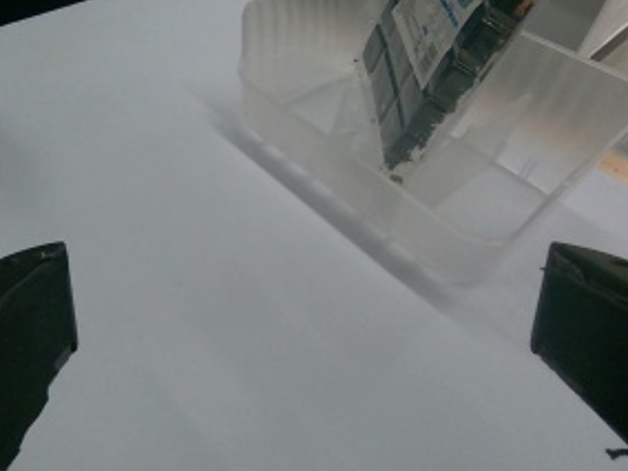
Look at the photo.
Input: depth check: the surface at (576, 133) vs the surface at (273, 381), which is farther
(A) the surface at (273, 381) (B) the surface at (576, 133)
Output: B
Input: depth check: the surface at (518, 14) vs the surface at (259, 257), which is farther
(A) the surface at (518, 14) (B) the surface at (259, 257)
Output: B
Input: depth check: the surface at (193, 153) vs the surface at (317, 447), which is farther
(A) the surface at (317, 447) (B) the surface at (193, 153)
Output: B
Input: What distance separates the surface at (231, 374) from the camera?
(A) 5 centimetres (B) 25 centimetres (C) 12 centimetres
Output: B
Input: Estimate the distance that separates the surface at (518, 14) and the surface at (193, 153).
(A) 49 centimetres (B) 23 centimetres
Output: B
Input: What distance is there between the surface at (259, 257) and the surface at (231, 374)?
(A) 8 centimetres (B) 23 centimetres (C) 5 centimetres (D) 14 centimetres
Output: A
